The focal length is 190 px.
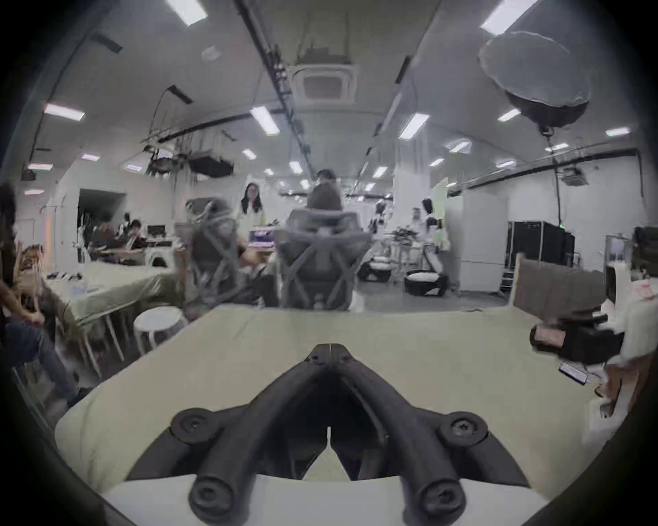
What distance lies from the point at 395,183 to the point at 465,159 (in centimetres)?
355.7

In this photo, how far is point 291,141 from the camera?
5.914 metres

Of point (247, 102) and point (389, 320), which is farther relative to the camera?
point (247, 102)

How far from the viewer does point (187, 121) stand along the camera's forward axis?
366.6 centimetres

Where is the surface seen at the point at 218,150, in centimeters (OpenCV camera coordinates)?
(-395.4, -403.6, 542.8)

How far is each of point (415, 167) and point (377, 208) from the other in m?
2.963

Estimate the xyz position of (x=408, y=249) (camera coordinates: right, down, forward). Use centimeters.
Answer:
(154.2, -27.1, 359.9)

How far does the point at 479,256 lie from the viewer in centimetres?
263.6

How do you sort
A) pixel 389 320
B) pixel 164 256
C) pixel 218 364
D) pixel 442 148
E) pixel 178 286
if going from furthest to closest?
pixel 442 148 > pixel 164 256 > pixel 178 286 > pixel 389 320 > pixel 218 364

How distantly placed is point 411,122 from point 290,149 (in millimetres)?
4645

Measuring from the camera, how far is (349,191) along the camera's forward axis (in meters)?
7.674

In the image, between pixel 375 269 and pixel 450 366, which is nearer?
pixel 450 366

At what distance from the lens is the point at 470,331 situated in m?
0.751

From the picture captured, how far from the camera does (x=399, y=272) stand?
384.4cm

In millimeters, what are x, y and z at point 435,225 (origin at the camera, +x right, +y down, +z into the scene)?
(1584, -568, 2615)

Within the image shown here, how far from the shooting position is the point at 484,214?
8.202 ft

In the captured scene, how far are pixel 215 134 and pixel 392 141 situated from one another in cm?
635.3

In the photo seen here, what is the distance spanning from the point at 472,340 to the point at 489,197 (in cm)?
304.8

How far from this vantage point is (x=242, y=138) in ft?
18.808

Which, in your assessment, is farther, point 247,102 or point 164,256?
point 247,102

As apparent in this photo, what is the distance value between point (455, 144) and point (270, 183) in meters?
7.272

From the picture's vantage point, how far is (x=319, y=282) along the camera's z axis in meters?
1.081

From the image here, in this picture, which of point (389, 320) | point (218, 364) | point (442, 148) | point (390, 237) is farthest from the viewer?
point (442, 148)
